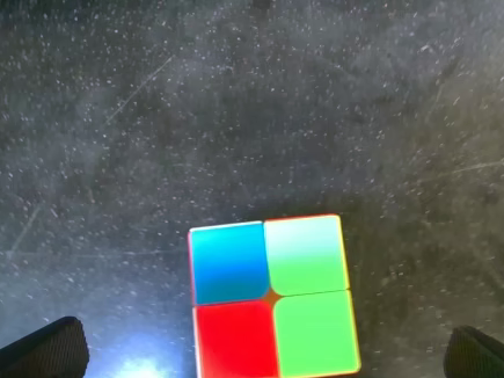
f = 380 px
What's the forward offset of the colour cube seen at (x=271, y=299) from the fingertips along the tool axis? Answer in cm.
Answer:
1.9
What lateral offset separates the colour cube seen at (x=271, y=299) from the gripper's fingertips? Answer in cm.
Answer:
0.1 right
